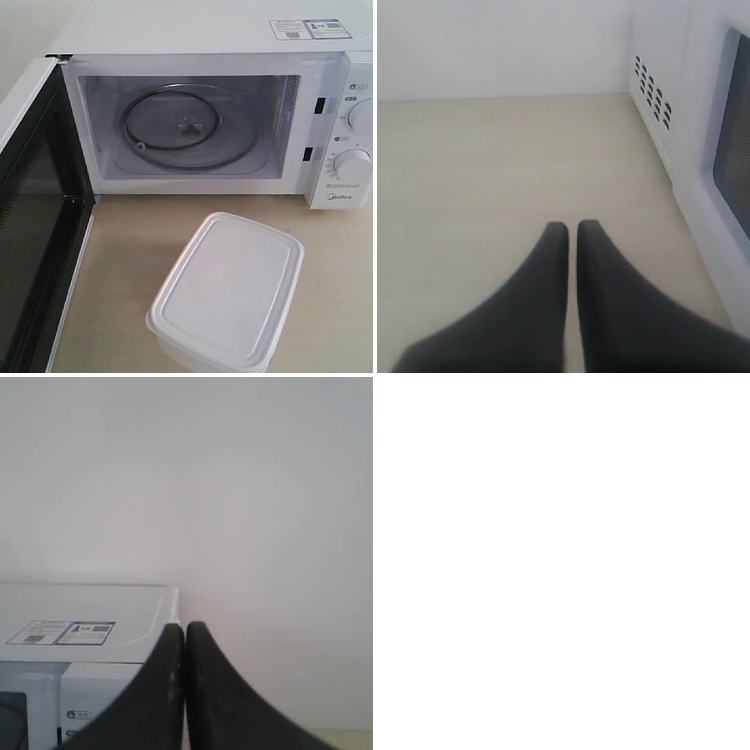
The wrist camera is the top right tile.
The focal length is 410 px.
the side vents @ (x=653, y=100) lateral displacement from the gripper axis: 9.2 cm right
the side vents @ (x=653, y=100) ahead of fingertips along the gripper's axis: 37.0 cm
